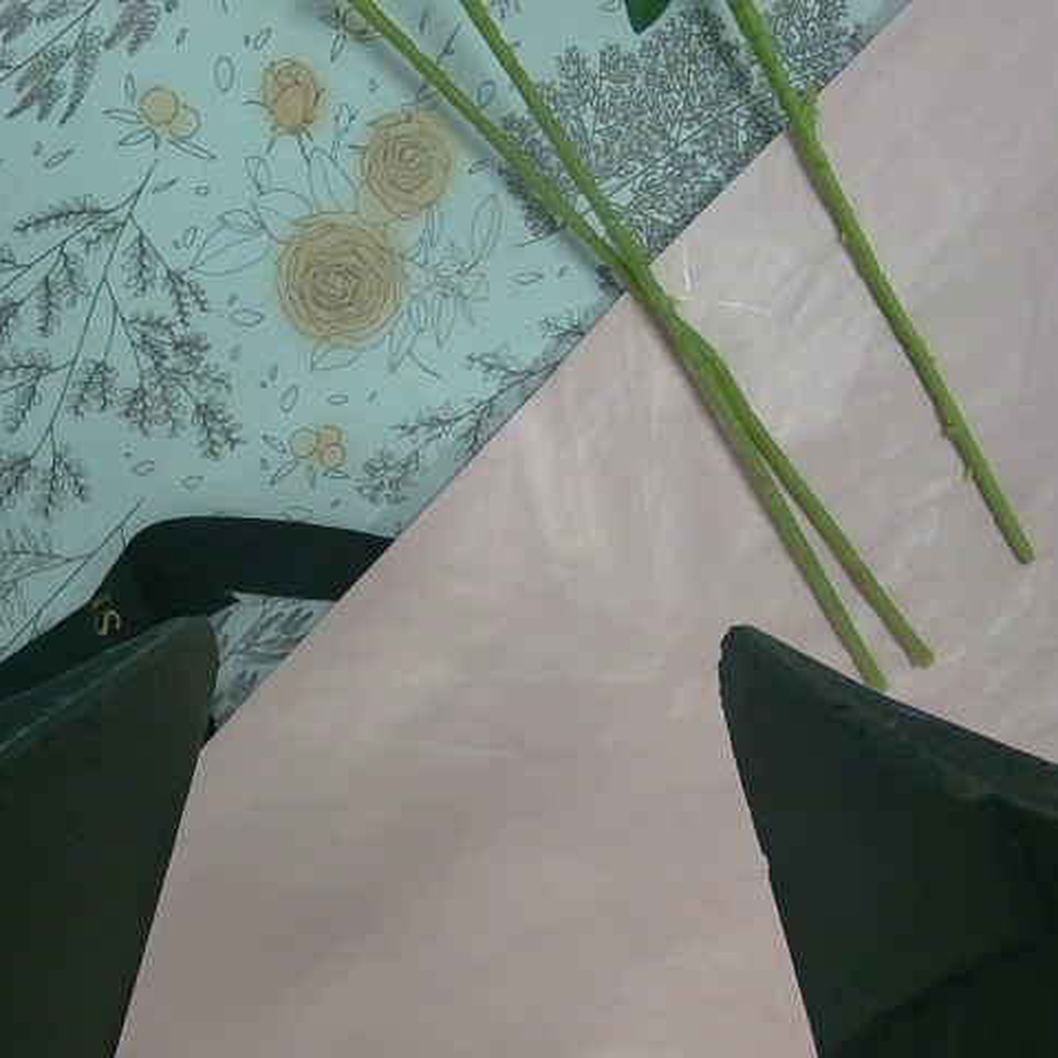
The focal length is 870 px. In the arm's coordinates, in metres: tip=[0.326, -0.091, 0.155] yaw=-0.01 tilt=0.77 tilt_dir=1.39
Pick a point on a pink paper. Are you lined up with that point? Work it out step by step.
Pink paper: pixel (468, 838)
Spot straight below the gripper: (406, 549)
Error right in the image ≈ 0.021 m
Error up in the image ≈ -0.103 m
Image right, in the arm's axes = (cos(yaw), sin(yaw)) = (cos(-0.01), sin(-0.01)) = (1.000, -0.010)
Image up, in the arm's axes = (-sin(yaw), cos(yaw)) = (0.010, 1.000)
Move = error right · image right + error up · image up = 0.021 · (1.000, -0.010) + (-0.103) · (0.010, 1.000) = (0.020, -0.103) m
New position = tip + move = (0.326, -0.091) + (0.020, -0.103) = (0.346, -0.194) m
Length of the move = √(0.020² + (-0.103)²) = 0.105 m
Lined up (within 0.02 m)? 0.105 ≥ 0.02, so no
